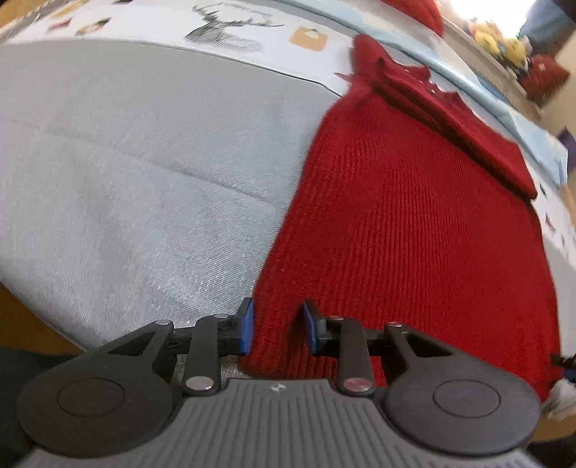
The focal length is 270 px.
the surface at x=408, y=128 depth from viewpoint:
11.7 inches
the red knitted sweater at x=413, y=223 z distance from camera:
8.9 inches
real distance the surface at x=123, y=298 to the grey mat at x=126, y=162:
4.4 inches
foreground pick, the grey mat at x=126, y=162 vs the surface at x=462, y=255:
the grey mat at x=126, y=162
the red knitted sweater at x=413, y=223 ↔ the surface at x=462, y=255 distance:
2.8 inches
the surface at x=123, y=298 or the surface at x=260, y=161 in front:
the surface at x=123, y=298
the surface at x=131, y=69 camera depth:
9.3 inches
